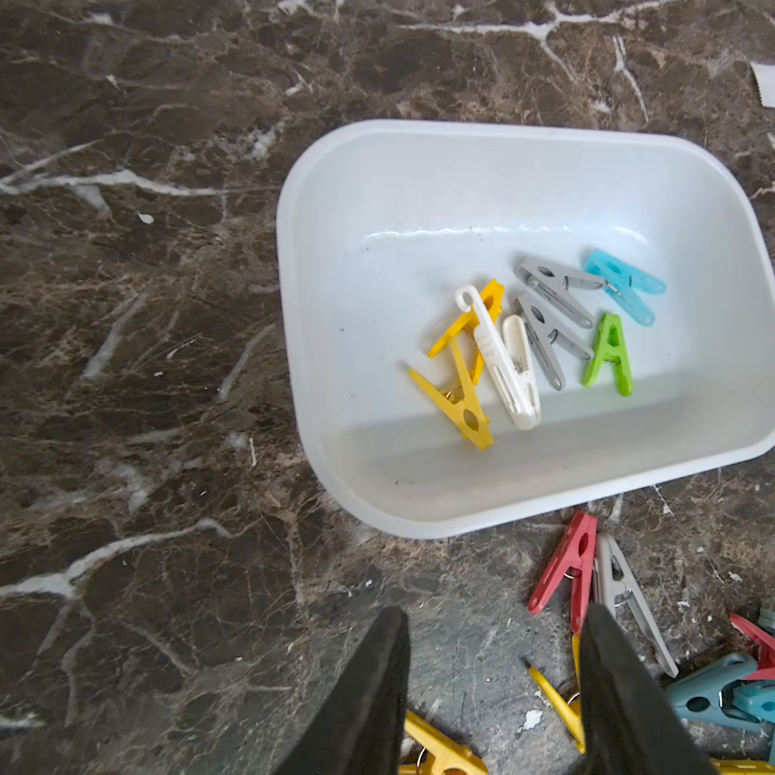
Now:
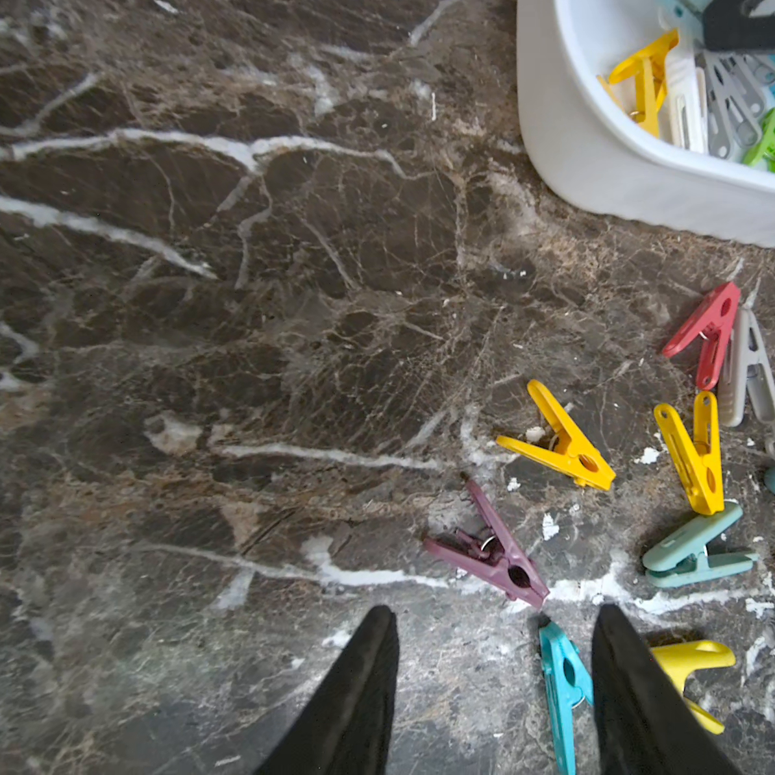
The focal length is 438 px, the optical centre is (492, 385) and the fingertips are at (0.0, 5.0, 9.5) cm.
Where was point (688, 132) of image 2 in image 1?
[511, 394]
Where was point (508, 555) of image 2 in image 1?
out of view
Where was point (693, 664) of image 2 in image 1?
out of view
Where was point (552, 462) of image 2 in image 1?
out of view
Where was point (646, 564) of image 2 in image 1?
out of view
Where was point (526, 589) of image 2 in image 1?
out of view
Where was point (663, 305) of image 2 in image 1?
[524, 553]
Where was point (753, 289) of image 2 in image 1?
[618, 497]
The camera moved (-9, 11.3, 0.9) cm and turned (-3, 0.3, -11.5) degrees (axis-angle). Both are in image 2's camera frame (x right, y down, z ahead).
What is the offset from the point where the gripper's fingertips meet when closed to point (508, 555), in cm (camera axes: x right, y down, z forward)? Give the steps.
In image 1: out of view, so can't triangulate
Depth ~ 17.6 cm
Right of the camera ~ 0.7 cm
Down from the camera ~ 6.4 cm
From the fingertips = (right, down, depth) - fingertips = (0.7, 6.4, 17.6) - (0.0, 5.0, 9.5) = (0.7, 1.4, 8.1) cm
Between the fingers? no
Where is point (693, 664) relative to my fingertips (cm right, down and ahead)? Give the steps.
In image 1: out of view, so can't triangulate
Depth ~ 19.7 cm
Right of the camera ~ 9.1 cm
Down from the camera ~ 11.8 cm
From the fingertips = (right, down, depth) - fingertips = (9.1, 11.8, 19.7) - (0.0, 5.0, 9.5) = (9.1, 6.8, 10.2) cm
Between the fingers? no
